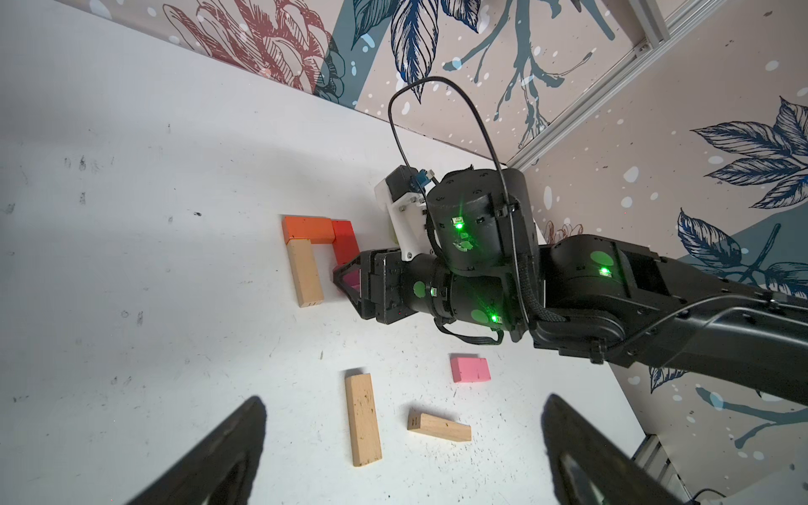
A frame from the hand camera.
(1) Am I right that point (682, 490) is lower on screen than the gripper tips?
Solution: Yes.
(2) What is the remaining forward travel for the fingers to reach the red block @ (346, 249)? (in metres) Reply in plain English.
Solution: The fingertips would come level with the red block @ (346, 249) after a forward move of 0.267 m.
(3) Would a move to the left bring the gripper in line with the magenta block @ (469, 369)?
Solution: no
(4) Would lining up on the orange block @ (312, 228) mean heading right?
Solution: no
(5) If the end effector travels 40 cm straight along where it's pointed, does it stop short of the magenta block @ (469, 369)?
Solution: no
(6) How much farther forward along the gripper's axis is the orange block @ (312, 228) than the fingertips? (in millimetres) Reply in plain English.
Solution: Projected onto the approach axis, the distance from the fingertips to the orange block @ (312, 228) comes to 266 mm.
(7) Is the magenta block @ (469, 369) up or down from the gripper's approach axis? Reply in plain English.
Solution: To aim directly at the magenta block @ (469, 369), the end effector must shift, in its own frame, down.
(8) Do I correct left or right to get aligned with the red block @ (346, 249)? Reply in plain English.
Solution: From the hand's current position, the red block @ (346, 249) is to the left.
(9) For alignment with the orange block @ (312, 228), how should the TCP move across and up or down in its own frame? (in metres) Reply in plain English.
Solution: Aligning the claw with the orange block @ (312, 228) in the gripper's own frame takes 0.112 m left and 0.054 m down.
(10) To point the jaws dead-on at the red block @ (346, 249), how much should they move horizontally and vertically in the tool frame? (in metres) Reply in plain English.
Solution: In the gripper's own frame, pointing the fingers straight at the red block @ (346, 249) calls for a shift of 0.072 m left and 0.083 m down.
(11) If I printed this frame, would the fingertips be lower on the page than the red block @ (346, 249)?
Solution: Yes.
